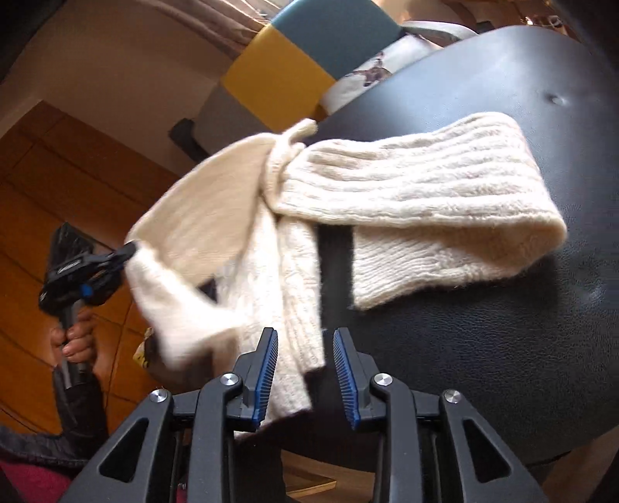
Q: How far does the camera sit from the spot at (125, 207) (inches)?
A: Maybe 44.7 in.
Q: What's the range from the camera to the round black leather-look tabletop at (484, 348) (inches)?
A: It's 4.4 in away.
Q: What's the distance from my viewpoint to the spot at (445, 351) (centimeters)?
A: Approximately 13.1 cm.
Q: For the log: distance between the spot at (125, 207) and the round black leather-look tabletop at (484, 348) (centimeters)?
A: Somewhere around 165.0 cm.
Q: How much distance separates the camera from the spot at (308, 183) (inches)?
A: The spot at (308, 183) sits about 10.0 in away.
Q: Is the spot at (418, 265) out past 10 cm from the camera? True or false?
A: true
